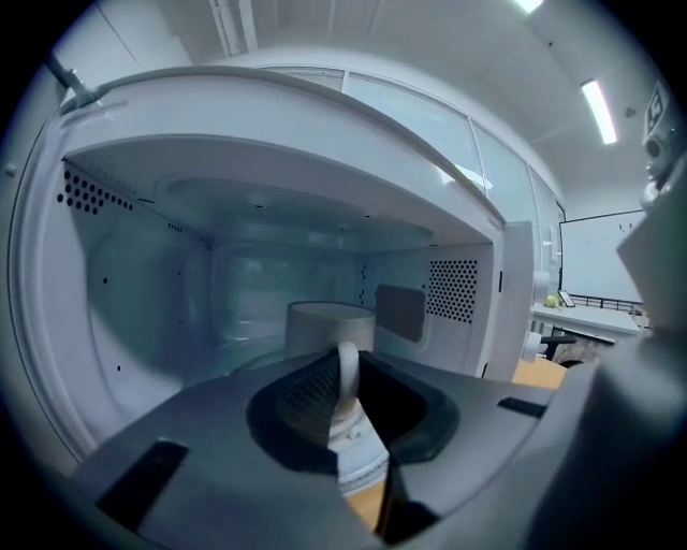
Prompt: what depth is the pale cup near (x=331, y=321) at
Report lengths in mm. Answer in a sentence.
Response: It's roughly 116 millimetres from the lens.

Prompt: What's the length of the vector from the spot at (x=476, y=368) to the spot at (x=296, y=338) (mm)? Tell me briefly.
Response: Straight line: 174 millimetres.

Prompt: The spot at (x=217, y=240) — depth (mm)? Tell me briefly.
Response: Looks like 217 millimetres.

Prompt: Which is further into the scene, the spot at (x=264, y=308) or the spot at (x=402, y=254)? Answer in a sentence.
Response: The spot at (x=264, y=308) is further away.

Prompt: Depth estimate for the spot at (x=256, y=259), please. Report lengths in mm. Answer in a sentence.
Response: I'd estimate 261 millimetres.

